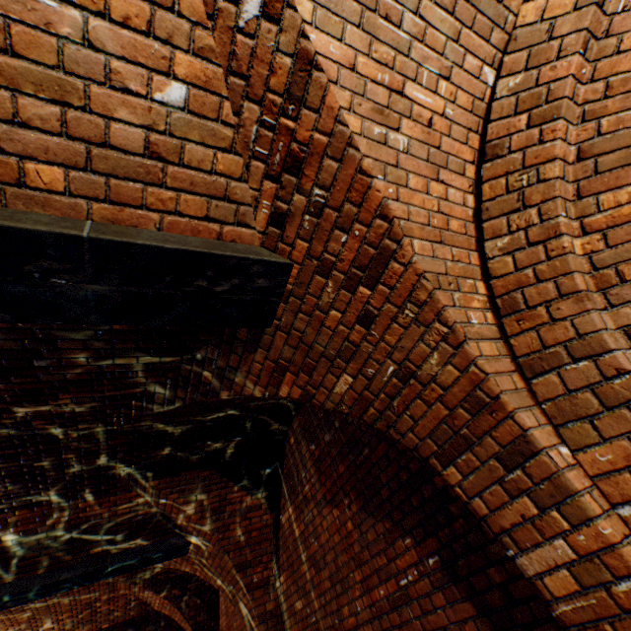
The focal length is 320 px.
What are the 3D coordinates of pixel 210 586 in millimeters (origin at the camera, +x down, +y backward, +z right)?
(6303, -7348, -2445)

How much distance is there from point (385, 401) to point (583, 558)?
109 centimetres

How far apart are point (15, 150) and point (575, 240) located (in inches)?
102

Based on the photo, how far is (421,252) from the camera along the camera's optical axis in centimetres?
168

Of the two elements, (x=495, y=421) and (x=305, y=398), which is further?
(x=305, y=398)

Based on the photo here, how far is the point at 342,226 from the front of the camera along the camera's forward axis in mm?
1762

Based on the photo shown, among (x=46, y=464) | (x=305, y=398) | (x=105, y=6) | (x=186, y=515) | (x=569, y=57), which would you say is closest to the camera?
(x=105, y=6)

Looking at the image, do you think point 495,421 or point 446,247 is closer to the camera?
point 495,421

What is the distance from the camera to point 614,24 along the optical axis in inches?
58.7

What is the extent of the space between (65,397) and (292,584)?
3.71m

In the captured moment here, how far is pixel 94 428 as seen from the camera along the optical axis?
305 cm

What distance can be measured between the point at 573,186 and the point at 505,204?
0.98 ft

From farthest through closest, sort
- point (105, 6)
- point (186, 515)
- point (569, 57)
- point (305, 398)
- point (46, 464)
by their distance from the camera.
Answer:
point (186, 515) > point (46, 464) > point (305, 398) > point (569, 57) > point (105, 6)

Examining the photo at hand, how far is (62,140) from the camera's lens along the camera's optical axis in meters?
1.38

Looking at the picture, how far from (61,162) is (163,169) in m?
0.41

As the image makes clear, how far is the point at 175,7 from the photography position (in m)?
1.32

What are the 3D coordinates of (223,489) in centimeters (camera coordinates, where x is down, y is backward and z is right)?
(244, -443, -129)

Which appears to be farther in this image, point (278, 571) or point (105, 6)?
point (278, 571)

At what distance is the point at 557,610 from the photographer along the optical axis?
140 cm

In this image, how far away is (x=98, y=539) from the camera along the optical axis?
4.15 m

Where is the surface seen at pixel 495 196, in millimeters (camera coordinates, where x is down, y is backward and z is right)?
(-683, -1814, 1035)

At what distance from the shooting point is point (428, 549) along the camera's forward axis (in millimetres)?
2287

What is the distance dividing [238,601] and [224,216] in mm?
5757
